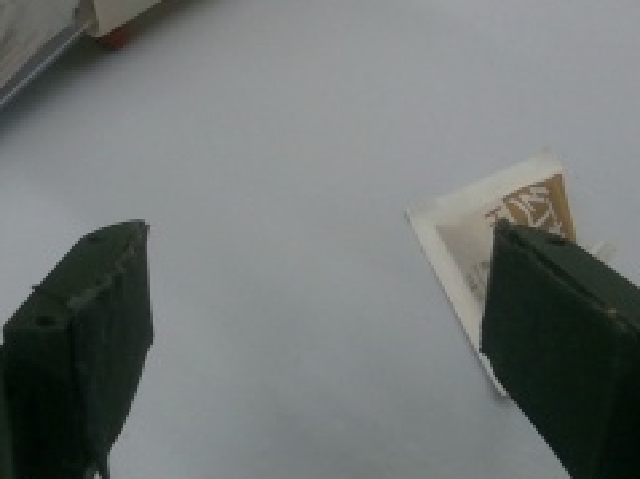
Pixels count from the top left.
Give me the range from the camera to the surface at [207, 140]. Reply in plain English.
Relative to the camera, the surface at [207, 140] sits at a depth of 8.6 inches.

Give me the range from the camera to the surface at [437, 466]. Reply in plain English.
Relative to the camera, the surface at [437, 466] sits at a depth of 6.1 inches.

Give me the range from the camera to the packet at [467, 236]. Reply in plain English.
Relative to the camera, the packet at [467, 236] sits at a depth of 7.5 inches.

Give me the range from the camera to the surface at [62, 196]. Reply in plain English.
Relative to the camera, the surface at [62, 196] sits at a depth of 7.8 inches.

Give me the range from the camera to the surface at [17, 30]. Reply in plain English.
Relative to the camera, the surface at [17, 30] sits at a depth of 7.7 inches.

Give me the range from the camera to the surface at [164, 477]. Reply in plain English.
Relative to the camera, the surface at [164, 477] sits at a depth of 5.8 inches.

